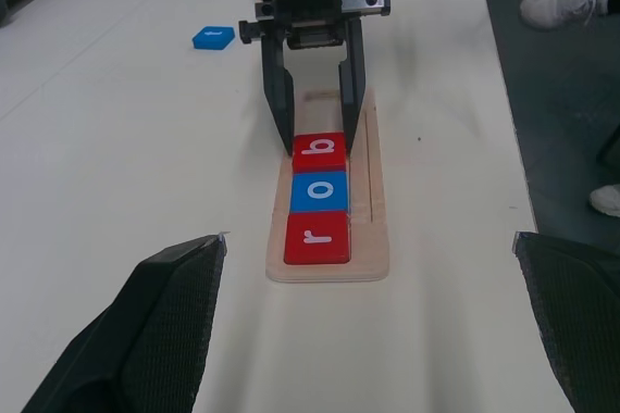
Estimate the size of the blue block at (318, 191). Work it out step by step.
True size ≈ 3.1 cm
Edge pixels: (292, 191), (347, 191)
Size in pixels = 347 − 292 = 55 px
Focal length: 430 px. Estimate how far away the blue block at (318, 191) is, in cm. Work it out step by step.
Depth = focal length × true size ÷ size in pixels = 430 × 3.1 ÷ 55 = 24.2 cm
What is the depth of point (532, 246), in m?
0.093
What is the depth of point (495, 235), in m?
0.216
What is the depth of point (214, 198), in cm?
25.1
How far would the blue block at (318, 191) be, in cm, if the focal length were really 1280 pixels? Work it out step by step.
Depth = focal length × true size ÷ size in pixels = 1280 × 3.1 ÷ 55 = 72.1 cm
